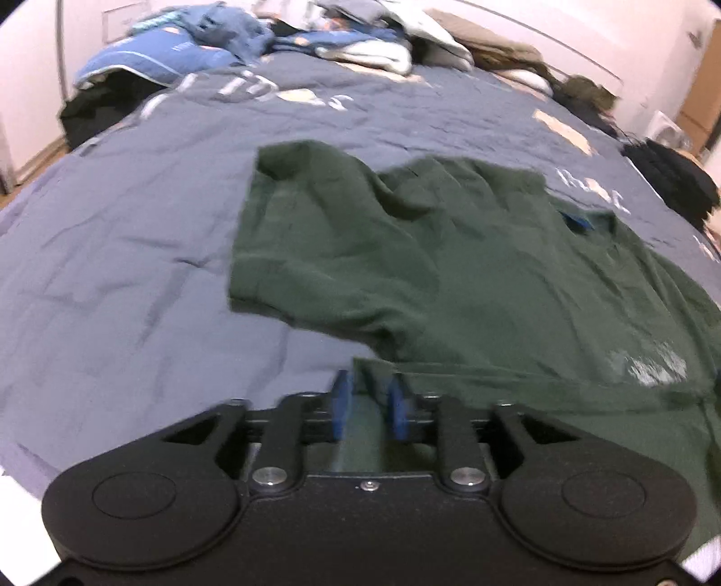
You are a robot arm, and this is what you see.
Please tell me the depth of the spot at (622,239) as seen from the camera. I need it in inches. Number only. 14.9
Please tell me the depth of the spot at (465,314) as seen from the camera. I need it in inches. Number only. 8.8
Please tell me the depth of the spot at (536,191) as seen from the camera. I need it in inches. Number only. 14.3
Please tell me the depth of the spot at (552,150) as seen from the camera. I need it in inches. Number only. 23.5
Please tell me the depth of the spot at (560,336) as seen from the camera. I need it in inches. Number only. 9.4
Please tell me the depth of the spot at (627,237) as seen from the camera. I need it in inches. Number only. 14.8
